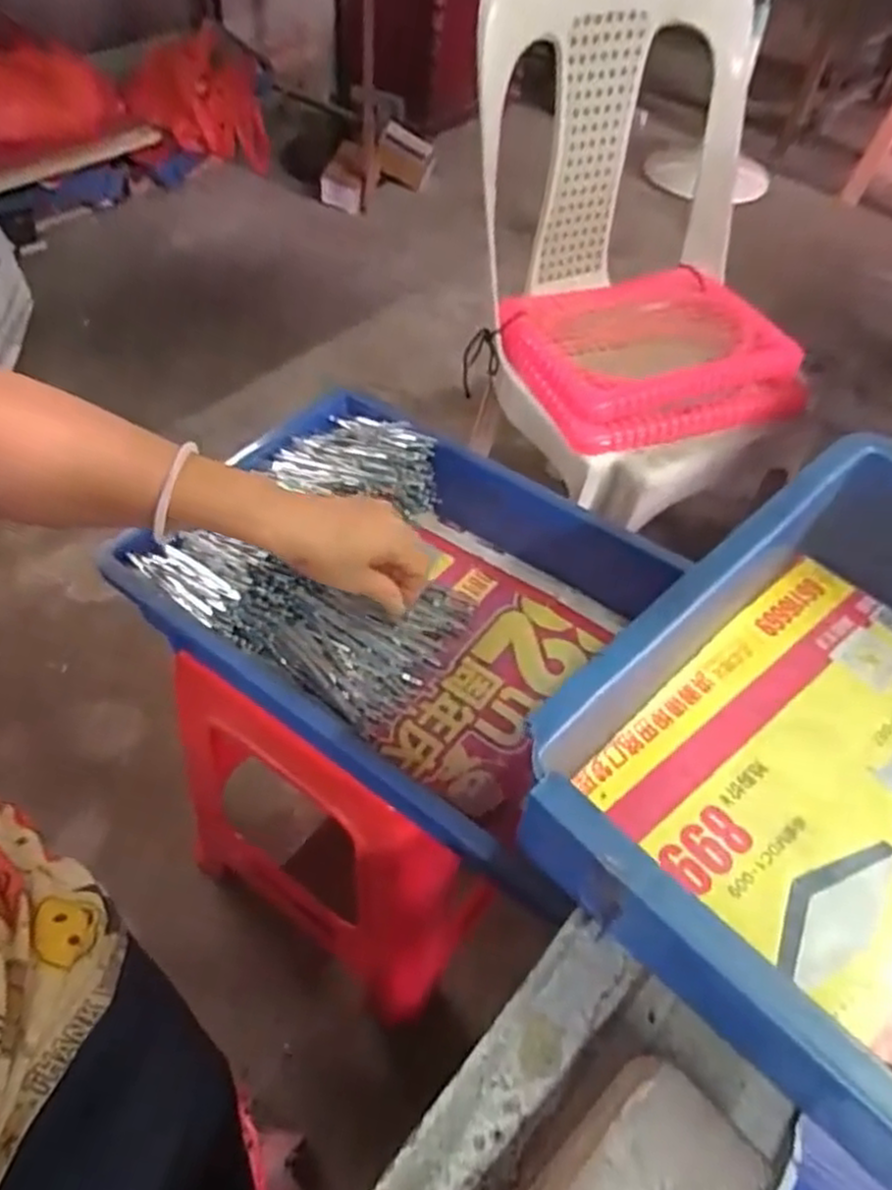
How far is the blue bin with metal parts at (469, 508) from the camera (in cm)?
56.5
